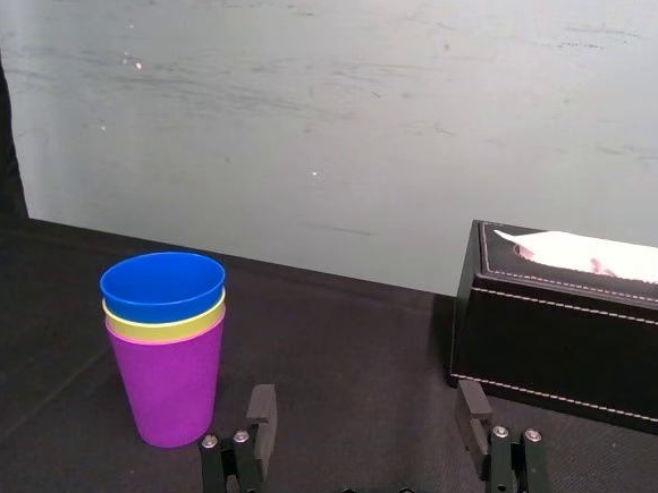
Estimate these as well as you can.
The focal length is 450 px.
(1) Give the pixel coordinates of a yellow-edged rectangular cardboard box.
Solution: not in frame
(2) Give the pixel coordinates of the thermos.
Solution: not in view
(3) Give me the range from the camera to the surface at (132,326). (in millimetres)
Solution: 221mm
(4) Not the pixel distance, the real one: how far is the blue cup located at (162,285) from the surface at (268,15), in millimetres?
Solution: 540mm
